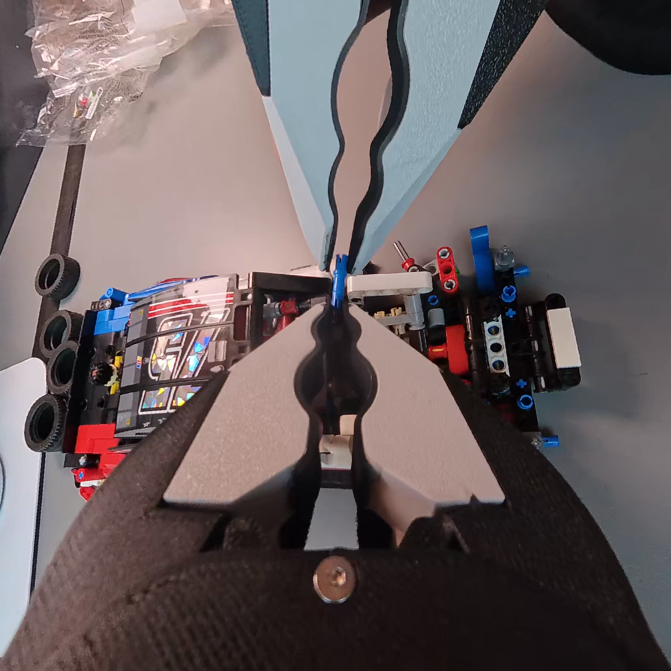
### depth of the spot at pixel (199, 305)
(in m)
0.16

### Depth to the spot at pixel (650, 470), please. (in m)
0.14

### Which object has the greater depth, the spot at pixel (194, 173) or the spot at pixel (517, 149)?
spot at pixel (194, 173)

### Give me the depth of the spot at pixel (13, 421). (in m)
0.31

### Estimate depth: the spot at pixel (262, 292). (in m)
0.16

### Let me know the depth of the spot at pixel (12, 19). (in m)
0.38

